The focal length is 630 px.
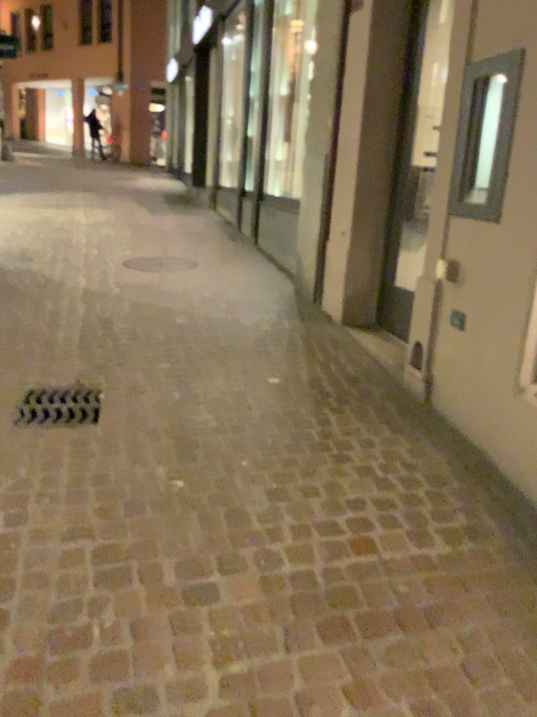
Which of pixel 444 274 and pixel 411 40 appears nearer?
pixel 444 274

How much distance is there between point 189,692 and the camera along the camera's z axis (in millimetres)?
1512

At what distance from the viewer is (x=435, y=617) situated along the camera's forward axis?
1781 millimetres

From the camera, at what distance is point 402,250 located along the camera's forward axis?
447 centimetres

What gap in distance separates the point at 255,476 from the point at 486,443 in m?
1.00

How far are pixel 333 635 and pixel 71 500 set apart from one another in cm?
104

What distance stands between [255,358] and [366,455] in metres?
1.17

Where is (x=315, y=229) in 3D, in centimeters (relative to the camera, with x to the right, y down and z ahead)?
(37, -101, 493)

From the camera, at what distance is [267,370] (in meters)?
3.44

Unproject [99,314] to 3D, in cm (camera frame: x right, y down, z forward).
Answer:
(-116, -30, 429)

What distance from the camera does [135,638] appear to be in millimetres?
1658

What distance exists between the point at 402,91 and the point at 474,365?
223cm

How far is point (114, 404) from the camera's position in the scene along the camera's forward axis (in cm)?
298

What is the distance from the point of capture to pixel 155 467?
2456mm

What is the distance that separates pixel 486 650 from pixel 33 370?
100 inches

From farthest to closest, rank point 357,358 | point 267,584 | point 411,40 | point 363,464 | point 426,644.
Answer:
point 411,40
point 357,358
point 363,464
point 267,584
point 426,644

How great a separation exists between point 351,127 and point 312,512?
9.39ft

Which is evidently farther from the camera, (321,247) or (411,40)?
(321,247)

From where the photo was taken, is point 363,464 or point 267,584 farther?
point 363,464

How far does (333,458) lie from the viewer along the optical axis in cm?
257

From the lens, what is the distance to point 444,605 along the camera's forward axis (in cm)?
183

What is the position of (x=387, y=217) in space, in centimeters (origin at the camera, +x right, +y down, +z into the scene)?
(83, -98, 436)

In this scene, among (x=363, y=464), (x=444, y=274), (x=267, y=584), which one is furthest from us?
(x=444, y=274)
